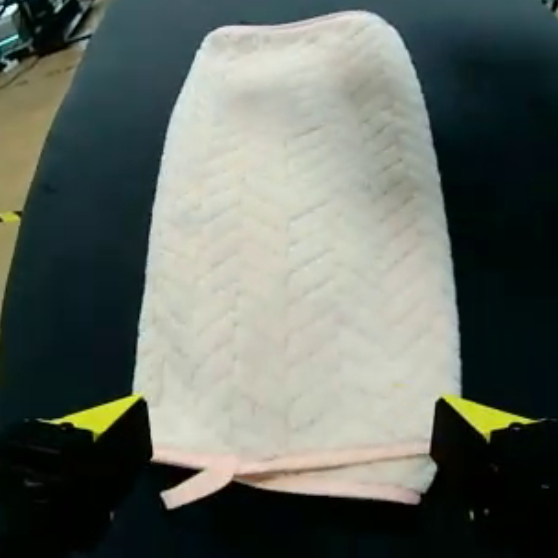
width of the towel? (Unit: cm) Around 17.8cm
